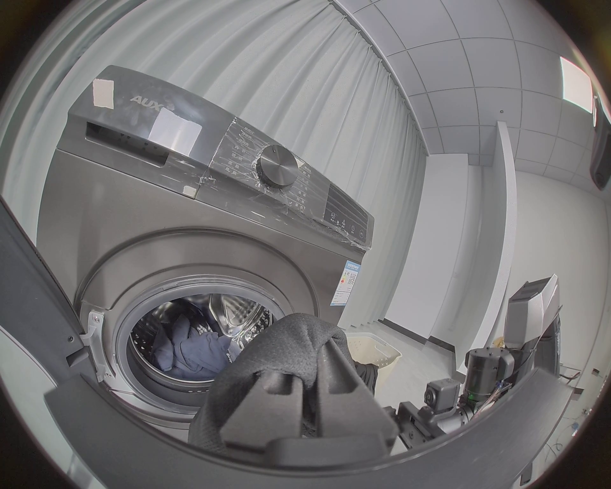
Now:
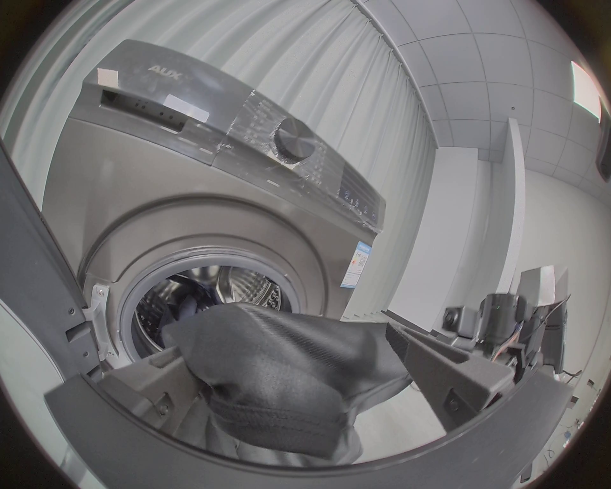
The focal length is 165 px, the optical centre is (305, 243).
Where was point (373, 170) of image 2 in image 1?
[364, 182]
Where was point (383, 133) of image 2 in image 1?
[373, 144]
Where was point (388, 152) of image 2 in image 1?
[379, 163]
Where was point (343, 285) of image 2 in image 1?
[332, 303]
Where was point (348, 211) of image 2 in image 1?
[334, 233]
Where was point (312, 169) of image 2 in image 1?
[295, 195]
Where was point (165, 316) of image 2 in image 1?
[159, 335]
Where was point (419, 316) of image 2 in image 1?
[416, 324]
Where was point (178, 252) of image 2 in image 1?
[168, 282]
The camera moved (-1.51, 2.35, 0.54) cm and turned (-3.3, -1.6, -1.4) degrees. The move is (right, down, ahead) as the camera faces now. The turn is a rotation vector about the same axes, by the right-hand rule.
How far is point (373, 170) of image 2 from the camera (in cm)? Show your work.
In image 1: (364, 182)
Lens distortion: too large to triangulate
Depth by eye ≈ 118.3 cm
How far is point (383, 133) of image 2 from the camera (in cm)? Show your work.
In image 1: (373, 144)
Lens distortion: too large to triangulate
Depth by eye ≈ 116.4 cm
